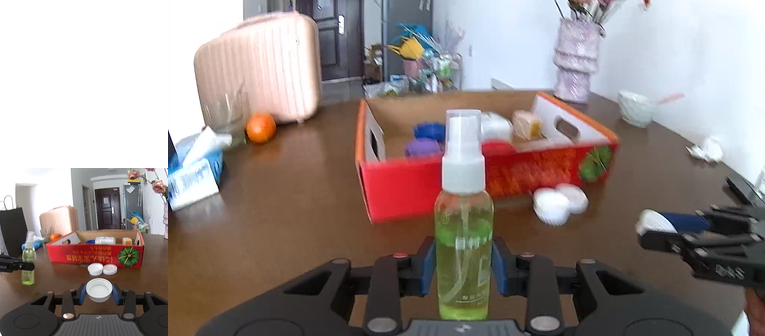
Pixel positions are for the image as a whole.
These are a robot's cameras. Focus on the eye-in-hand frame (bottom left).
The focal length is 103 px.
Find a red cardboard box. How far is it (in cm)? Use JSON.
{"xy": [96, 257], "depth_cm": 30.1}
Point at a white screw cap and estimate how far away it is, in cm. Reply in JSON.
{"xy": [98, 289], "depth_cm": 13.7}
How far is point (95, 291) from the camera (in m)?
0.134
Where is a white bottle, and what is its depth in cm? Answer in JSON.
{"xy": [105, 240], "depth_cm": 41.1}
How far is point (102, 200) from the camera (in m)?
4.302
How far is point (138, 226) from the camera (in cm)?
200.0
